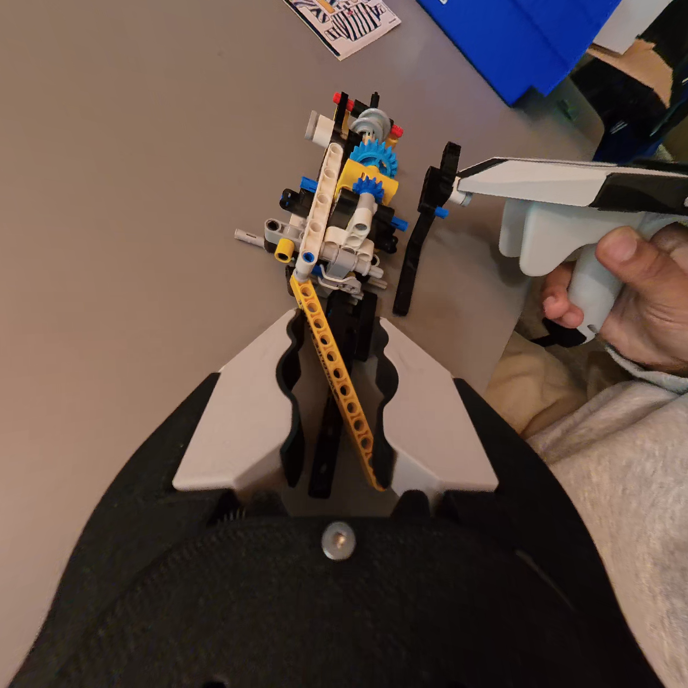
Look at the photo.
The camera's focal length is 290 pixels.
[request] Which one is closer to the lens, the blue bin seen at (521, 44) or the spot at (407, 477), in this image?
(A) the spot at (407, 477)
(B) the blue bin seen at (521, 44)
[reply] A
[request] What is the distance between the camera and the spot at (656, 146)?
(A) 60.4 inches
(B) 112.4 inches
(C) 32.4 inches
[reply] A
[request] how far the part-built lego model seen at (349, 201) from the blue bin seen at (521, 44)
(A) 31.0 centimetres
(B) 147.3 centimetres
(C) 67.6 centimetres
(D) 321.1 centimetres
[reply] A
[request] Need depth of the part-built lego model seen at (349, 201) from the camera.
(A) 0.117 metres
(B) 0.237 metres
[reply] A
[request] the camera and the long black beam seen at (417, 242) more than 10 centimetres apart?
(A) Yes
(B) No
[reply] A
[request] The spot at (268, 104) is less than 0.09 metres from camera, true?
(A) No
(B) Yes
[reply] A
